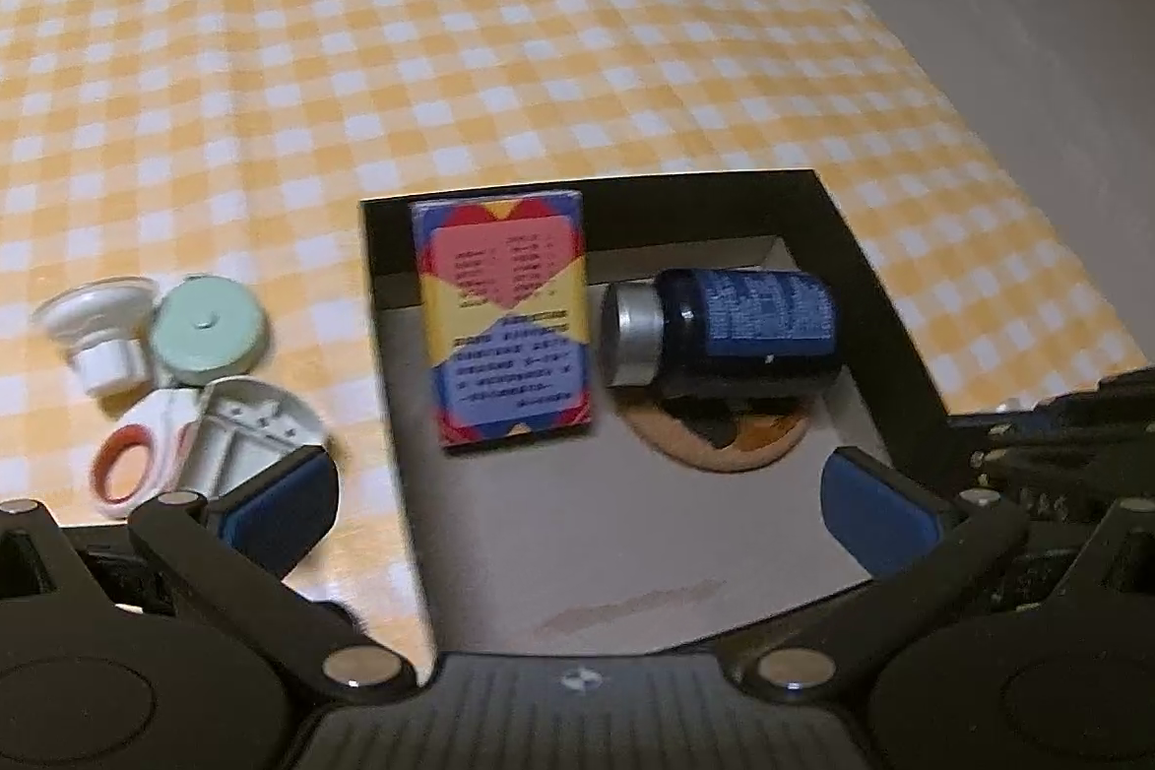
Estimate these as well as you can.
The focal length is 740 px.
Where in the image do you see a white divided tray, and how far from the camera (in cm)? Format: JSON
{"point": [242, 434], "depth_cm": 24.5}
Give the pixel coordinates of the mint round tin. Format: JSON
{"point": [209, 330]}
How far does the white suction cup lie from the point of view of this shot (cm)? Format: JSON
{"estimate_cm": 24.0}
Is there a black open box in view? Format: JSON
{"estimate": true}
